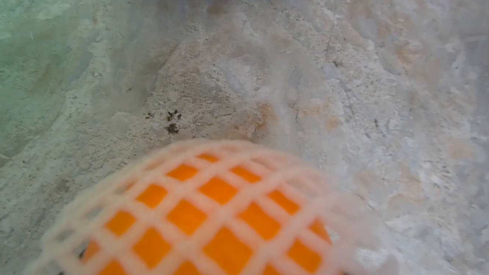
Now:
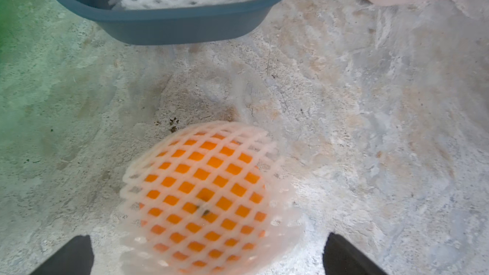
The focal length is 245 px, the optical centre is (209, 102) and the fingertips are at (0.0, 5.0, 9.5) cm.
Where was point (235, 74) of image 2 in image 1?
[276, 53]
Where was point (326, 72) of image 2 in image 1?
[421, 66]
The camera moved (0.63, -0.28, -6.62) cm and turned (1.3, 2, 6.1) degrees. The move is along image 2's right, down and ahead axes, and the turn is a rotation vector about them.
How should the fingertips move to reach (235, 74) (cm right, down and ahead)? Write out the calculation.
Match in image 1: (276, 53)
Lens distortion: small
With the camera's turn undone = (276, 53) rotated by (-1.3, -2, -6.1) degrees = (261, 53)
Disparity in x = 261 - 235 = 26 px
Pixels from centre = 261 - 209 = 52 px
Depth = (focal length * move right - pixels from centre * move ahead) / disparity = (245 * 0.63 - 52 * (-6.62)) / 26 = (154.35 - (-344.24)) / 26 = 498.59 / 26 = 19.2 cm
Right of the camera = (x - centre x) * depth / focal length = (235 - 209) * 19.2 / 245 = 2.0 cm
Down from the camera = (y - centre y) * depth / focal length = (74 - 102) * 19.2 / 245 = -2.2 cm
Offset = (right, down, depth) - fingertips = (2.0, -2.2, 19.2) - (0.0, 5.0, 9.5) = (2.0, -7.2, 9.7) cm
Is that point where the fingertips would close? no
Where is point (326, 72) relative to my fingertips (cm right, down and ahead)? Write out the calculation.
Match in image 1: (421, 66)
Lens distortion: small
With the camera's turn undone = (421, 66) rotated by (-1.3, -2, -6.1) degrees = (401, 51)
Disparity in x = 401 - 326 = 75 px
Pixels from centre = 401 - 209 = 192 px
Depth = (focal length * move right - pixels from centre * move ahead) / disparity = (245 * 0.63 - 192 * (-6.62)) / 75 = (154.35 - (-1271.04)) / 75 = 1425.39 / 75 = 19.0 cm
Right of the camera = (x - centre x) * depth / focal length = (326 - 209) * 19.0 / 245 = 9.1 cm
Down from the camera = (y - centre y) * depth / focal length = (72 - 102) * 19.0 / 245 = -2.3 cm
Offset = (right, down, depth) - fingertips = (9.1, -2.3, 19.0) - (0.0, 5.0, 9.5) = (9.1, -7.3, 9.5) cm
Is that point where the fingertips would close? no
